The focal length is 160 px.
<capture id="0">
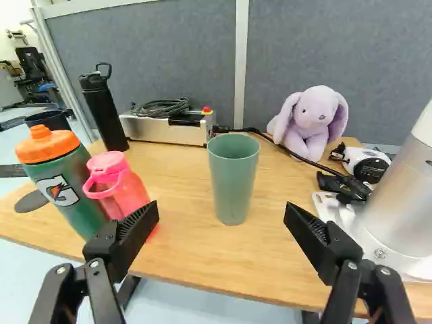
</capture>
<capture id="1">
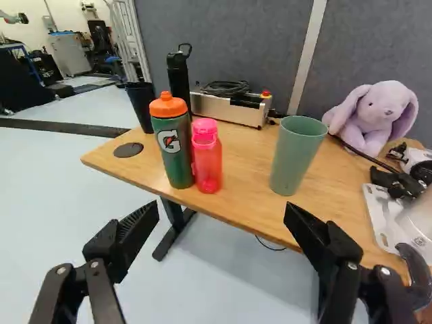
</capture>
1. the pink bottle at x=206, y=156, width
~5.9 cm
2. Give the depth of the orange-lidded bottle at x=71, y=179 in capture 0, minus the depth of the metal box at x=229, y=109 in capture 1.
-41.6 cm
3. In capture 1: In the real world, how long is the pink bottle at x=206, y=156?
~16.5 cm
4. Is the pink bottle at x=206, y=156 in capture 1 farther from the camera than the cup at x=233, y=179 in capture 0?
Yes
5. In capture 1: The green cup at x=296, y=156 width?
~7.3 cm
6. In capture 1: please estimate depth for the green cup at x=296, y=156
~30.0 cm
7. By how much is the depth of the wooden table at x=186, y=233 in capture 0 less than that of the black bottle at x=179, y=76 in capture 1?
24.1 cm
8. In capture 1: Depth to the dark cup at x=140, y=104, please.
~49.2 cm
